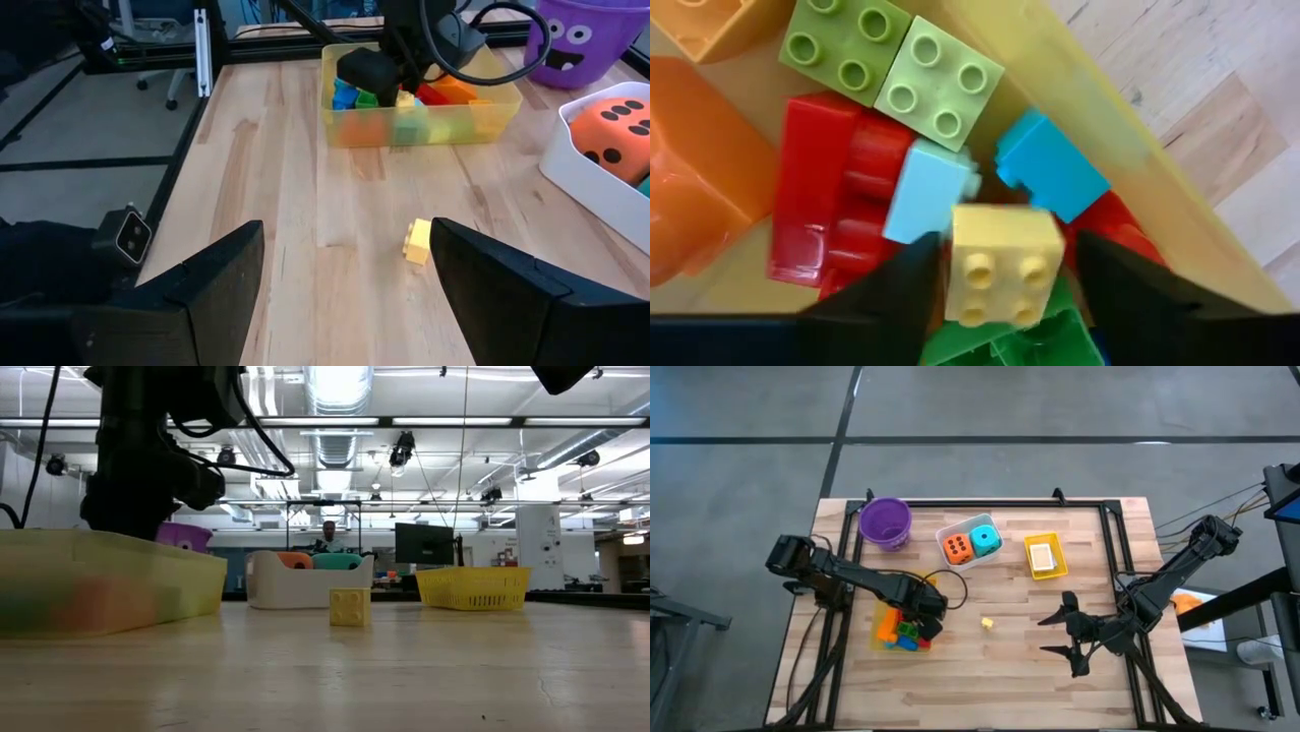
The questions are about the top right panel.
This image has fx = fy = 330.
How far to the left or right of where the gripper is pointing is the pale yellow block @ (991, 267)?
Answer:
0.006m left
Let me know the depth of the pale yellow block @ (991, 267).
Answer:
0.090m
